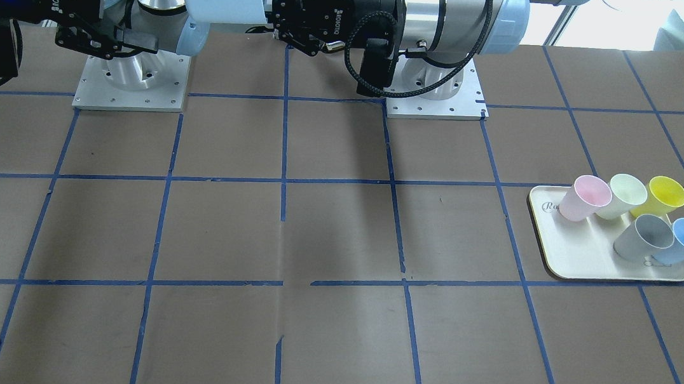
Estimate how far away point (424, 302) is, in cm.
84.5
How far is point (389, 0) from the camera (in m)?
0.50
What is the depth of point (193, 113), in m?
1.04
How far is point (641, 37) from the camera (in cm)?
275.6
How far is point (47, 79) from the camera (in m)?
1.09
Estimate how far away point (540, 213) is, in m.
0.95
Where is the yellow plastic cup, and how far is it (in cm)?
(663, 195), 93.0 cm
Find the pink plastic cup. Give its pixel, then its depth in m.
(587, 193), 0.936 m
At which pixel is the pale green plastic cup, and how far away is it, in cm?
(627, 190), 93.1 cm
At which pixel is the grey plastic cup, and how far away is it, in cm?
(648, 235), 88.7 cm
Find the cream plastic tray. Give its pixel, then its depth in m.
(585, 249), 0.914 m
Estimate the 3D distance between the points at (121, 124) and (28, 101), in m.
0.23
